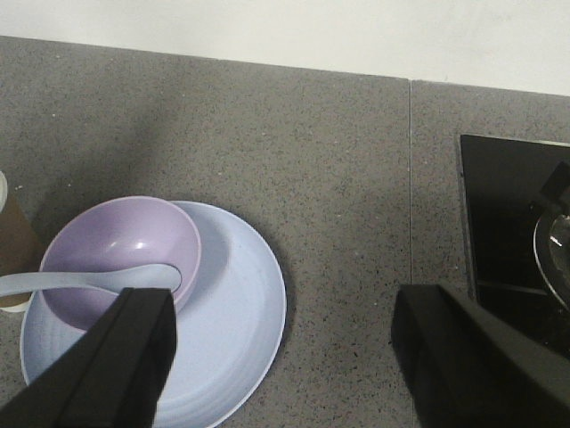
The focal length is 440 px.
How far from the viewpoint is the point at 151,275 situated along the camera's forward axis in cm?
41.6

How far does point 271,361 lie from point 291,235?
13.8 centimetres

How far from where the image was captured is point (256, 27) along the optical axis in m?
0.591

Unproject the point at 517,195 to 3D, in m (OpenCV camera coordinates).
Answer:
(0.252, -0.005, 0.490)

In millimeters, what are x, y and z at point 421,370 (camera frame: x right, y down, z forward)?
(28, 36, 94)

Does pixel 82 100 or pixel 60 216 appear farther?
pixel 82 100

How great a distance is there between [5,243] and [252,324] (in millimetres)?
207

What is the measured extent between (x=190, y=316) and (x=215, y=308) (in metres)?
0.023

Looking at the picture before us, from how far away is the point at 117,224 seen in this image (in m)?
0.420

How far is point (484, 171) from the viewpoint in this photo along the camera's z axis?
51.0 centimetres

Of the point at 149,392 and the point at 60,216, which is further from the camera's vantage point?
the point at 60,216

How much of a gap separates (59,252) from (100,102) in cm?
26.3

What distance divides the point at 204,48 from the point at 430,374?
0.615 meters

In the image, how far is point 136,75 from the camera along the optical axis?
0.615 meters

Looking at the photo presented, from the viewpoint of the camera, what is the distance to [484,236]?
45.7cm

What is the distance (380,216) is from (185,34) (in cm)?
37.6

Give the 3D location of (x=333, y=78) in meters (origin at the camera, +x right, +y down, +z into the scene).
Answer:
(0.063, -0.168, 0.612)

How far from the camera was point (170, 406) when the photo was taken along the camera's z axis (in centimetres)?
35.1

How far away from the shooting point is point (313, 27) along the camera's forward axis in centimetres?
57.8

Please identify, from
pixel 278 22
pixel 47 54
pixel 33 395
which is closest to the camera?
pixel 33 395

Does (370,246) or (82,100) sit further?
(82,100)

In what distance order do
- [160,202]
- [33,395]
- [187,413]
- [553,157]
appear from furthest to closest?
[553,157], [160,202], [187,413], [33,395]

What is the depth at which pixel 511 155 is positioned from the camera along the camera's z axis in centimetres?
52.6
